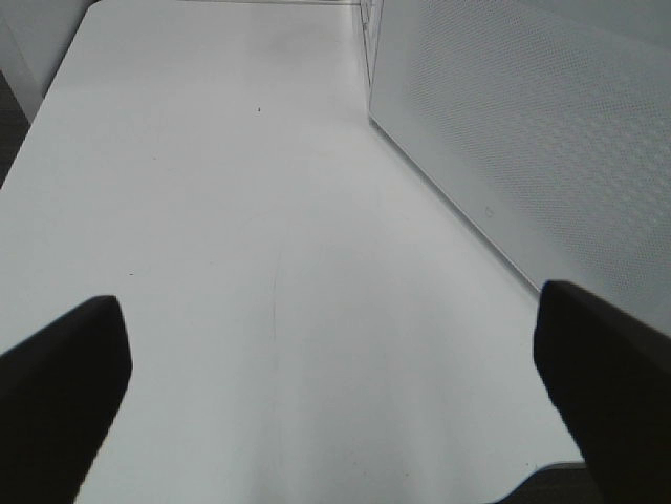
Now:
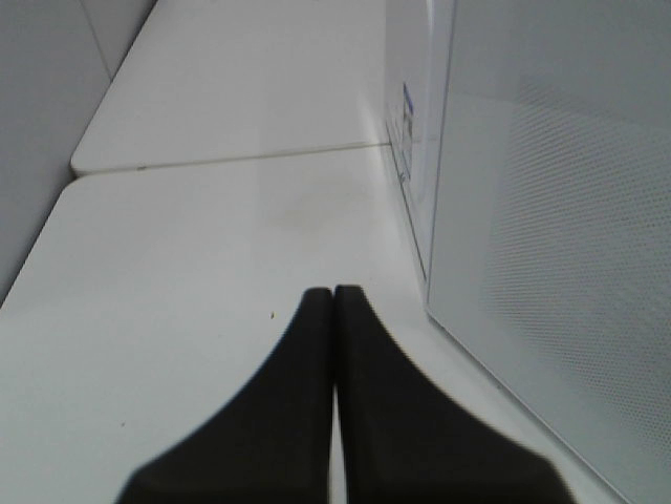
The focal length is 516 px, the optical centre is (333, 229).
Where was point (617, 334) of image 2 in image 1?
[465, 100]
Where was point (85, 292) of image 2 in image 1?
[117, 82]
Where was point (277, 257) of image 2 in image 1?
[263, 75]
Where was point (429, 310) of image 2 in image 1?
[369, 114]
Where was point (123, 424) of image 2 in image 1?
[154, 162]
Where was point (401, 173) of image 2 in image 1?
[364, 23]
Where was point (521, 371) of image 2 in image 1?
[419, 144]
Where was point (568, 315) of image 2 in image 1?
[444, 94]
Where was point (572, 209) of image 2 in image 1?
[450, 19]
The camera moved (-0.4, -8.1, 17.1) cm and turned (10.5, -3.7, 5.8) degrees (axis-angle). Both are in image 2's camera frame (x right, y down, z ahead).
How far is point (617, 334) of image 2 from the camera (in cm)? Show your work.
Same point in image 1: (465, 100)
Lens distortion: small
With the camera's turn undone = (465, 100) rotated by (-10.5, 3.7, -5.8) degrees = (488, 182)
Disparity in y = 182 − 334 = -152 px
Pixels from centre = 182 − 229 = -47 px
Depth = (focal length × move down − pixels from centre × move ahead) / disparity = (516 × (-8.1) − (-47) × 17.1) / (-152) = (-4179.6 − (-803.7)) / (-152) = -3375.9 / (-152) = 22.2 cm
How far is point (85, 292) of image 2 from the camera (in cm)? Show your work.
Same point in image 1: (117, 82)
Lens distortion: small
With the camera's turn undone = (117, 82) rotated by (-10.5, 3.7, -5.8) degrees = (153, 202)
Disparity in y = 202 − 292 = -90 px
Pixels from centre = 202 − 229 = -27 px
Depth = (focal length × move down − pixels from centre × move ahead) / disparity = (516 × (-8.1) − (-27) × 17.1) / (-90) = (-4179.6 − (-461.7)) / (-90) = -3717.9 / (-90) = 41.3 cm
